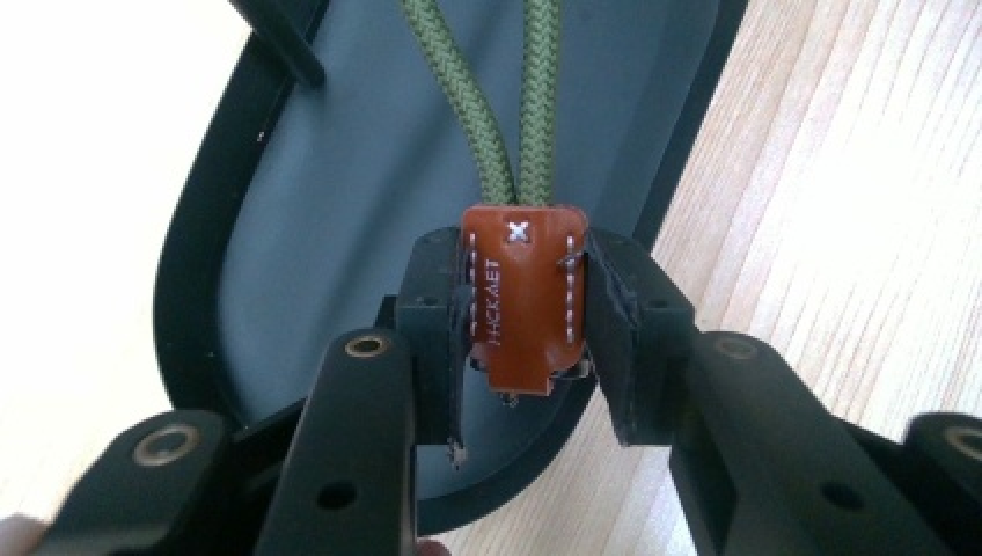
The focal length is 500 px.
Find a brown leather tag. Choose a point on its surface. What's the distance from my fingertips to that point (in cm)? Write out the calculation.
Where the fingertips would meet: at (513, 256), depth ≈ 10.8 cm
Brown leather tag: at (519, 239), depth ≈ 10.0 cm
Forward = object depth - fingertip depth = 10.0 - 10.8 = -0.8 cm
Right of the fingertips ≈ 0.1 cm
Down from the fingertips ≈ -0.3 cm
Straight-line distance = sqrt(forward^2 + right^2 + down^2) = sqrt((-0.8)^2 + 0.1^2 + (-0.3)^2) = 0.9 cm
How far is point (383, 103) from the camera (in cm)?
20.3
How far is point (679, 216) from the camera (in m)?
0.20
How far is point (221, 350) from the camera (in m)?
0.20
